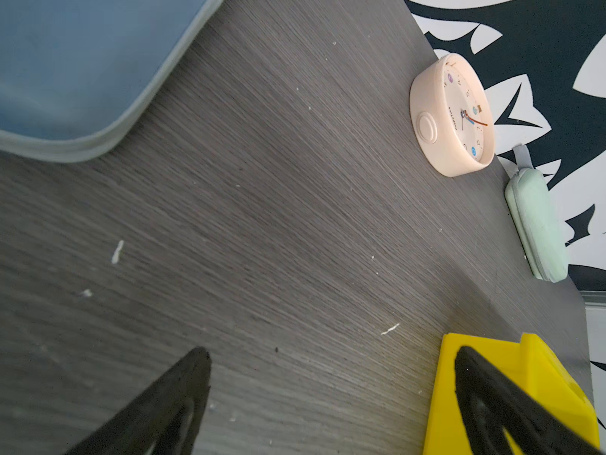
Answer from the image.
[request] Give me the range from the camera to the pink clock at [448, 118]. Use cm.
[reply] 23.8
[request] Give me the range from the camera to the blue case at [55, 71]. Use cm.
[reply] 8.5
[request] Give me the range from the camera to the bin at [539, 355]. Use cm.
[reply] 18.2
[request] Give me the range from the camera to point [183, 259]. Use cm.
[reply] 13.0
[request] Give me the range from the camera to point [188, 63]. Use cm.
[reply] 14.3
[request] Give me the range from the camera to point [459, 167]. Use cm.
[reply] 26.3
